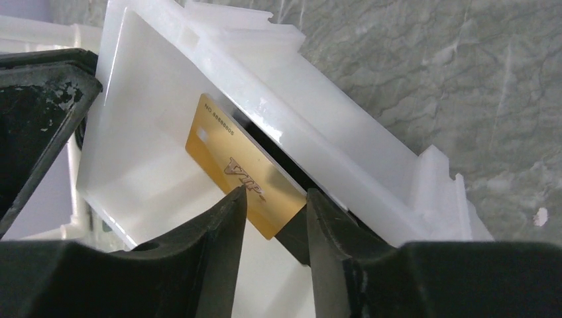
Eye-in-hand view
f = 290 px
**In terms of distance to the camera, which is greater: point [535, 65] or point [160, 26]? Return JSON.**
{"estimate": "point [535, 65]"}

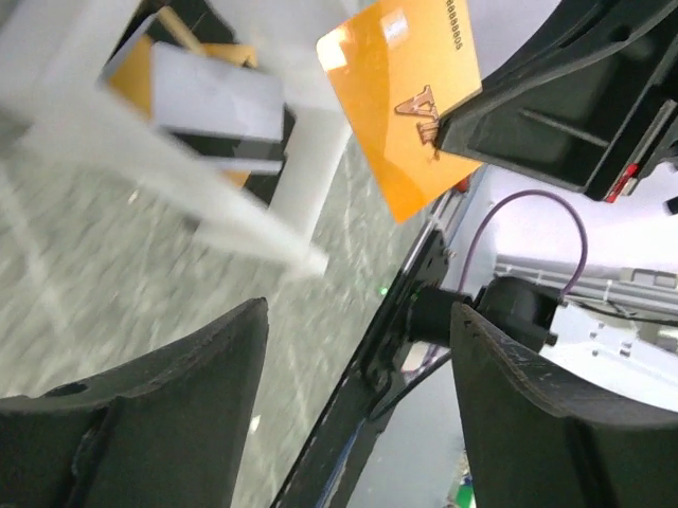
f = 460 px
**In terms of distance to the camera, which is greater: point [104, 110] or point [501, 80]? Return JSON.**
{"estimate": "point [501, 80]"}

